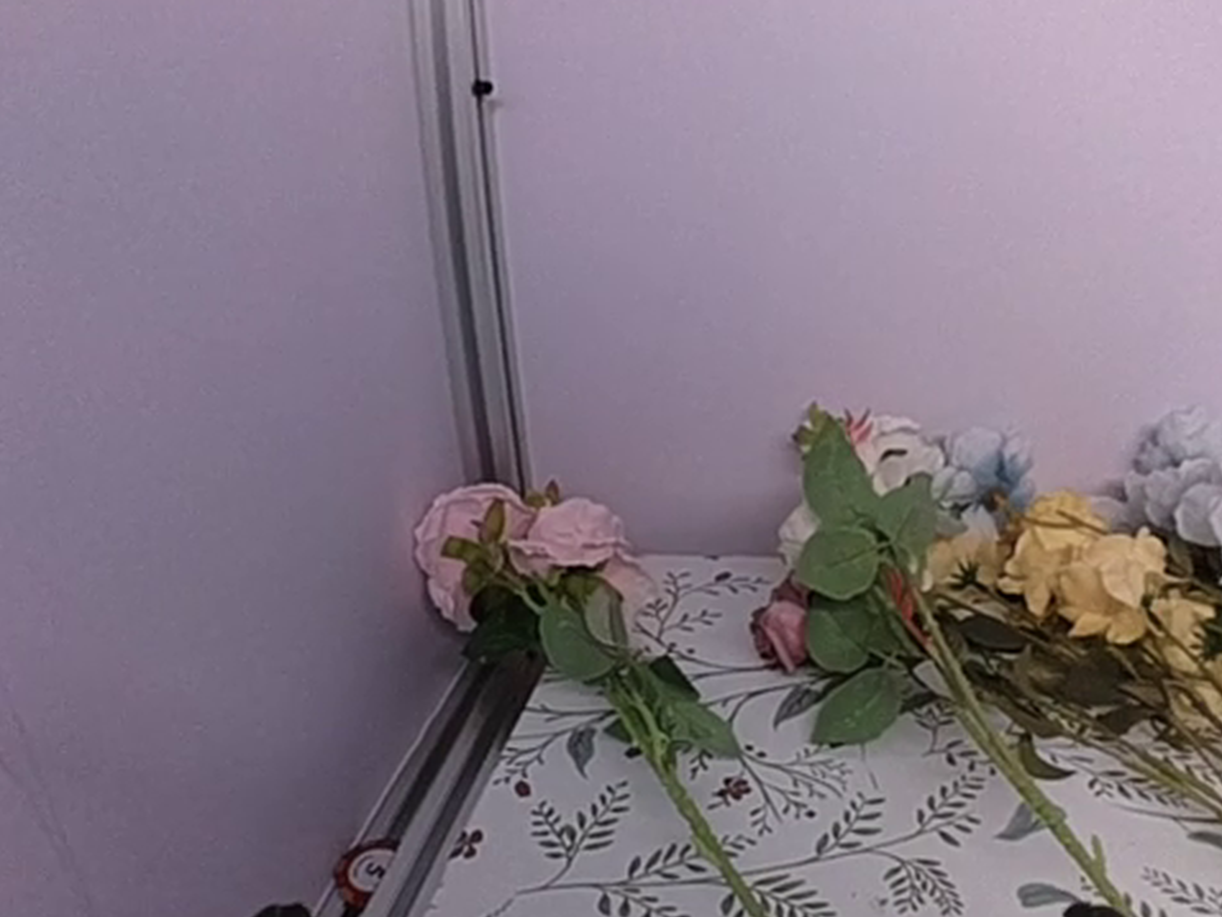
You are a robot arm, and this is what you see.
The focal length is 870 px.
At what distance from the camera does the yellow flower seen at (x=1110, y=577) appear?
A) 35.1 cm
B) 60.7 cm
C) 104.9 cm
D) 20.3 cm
A)
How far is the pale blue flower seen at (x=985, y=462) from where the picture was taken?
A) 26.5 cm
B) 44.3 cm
B)
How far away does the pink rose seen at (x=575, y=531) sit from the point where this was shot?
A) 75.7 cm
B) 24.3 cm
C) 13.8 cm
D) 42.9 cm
D)
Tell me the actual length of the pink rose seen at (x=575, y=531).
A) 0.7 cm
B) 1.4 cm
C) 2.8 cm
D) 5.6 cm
D)
